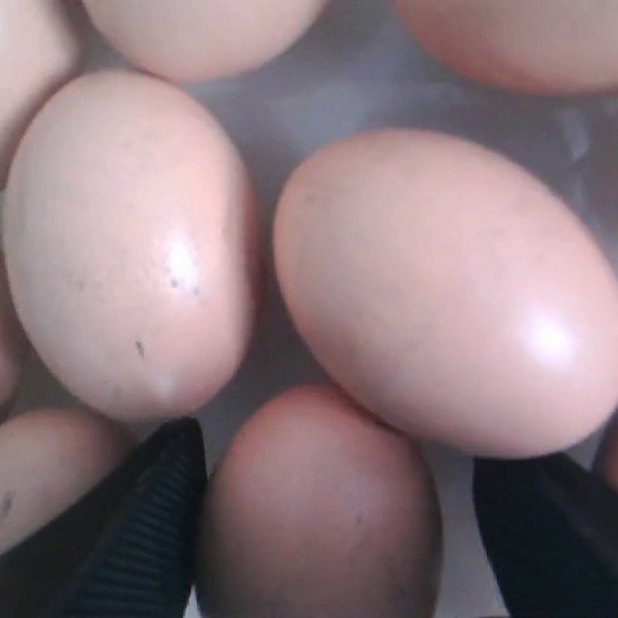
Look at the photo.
(1) What's the camera depth reading for the larger-looking egg at pixel 449,290, in cm? Leave out the unit.
Solution: 7.8
(2) Operator question: how far should I jog the arm left/right and up/down to center on the larger-looking egg at pixel 449,290, in cm?
Solution: right 1.3, up 4.5
